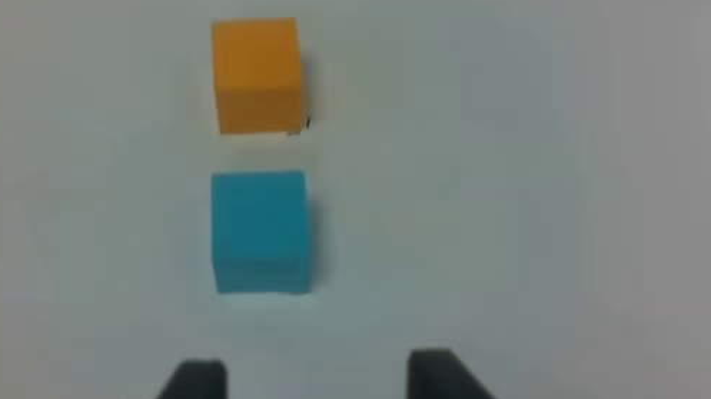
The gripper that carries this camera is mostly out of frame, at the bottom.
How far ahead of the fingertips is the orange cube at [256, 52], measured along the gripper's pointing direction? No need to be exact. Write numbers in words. thirty centimetres
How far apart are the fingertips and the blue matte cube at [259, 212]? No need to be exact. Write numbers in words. twenty-four centimetres
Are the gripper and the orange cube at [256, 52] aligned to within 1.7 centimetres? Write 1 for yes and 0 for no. 0
